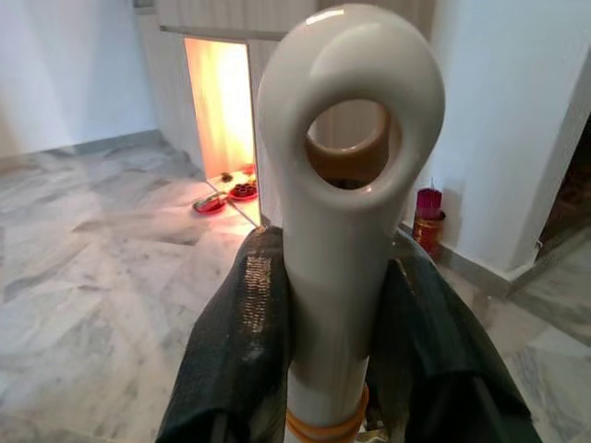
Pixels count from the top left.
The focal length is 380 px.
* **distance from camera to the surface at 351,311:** 7.2 centimetres
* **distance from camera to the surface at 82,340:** 104.1 centimetres
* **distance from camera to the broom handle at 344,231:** 6.3 centimetres
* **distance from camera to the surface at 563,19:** 86.5 centimetres
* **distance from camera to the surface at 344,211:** 6.1 centimetres
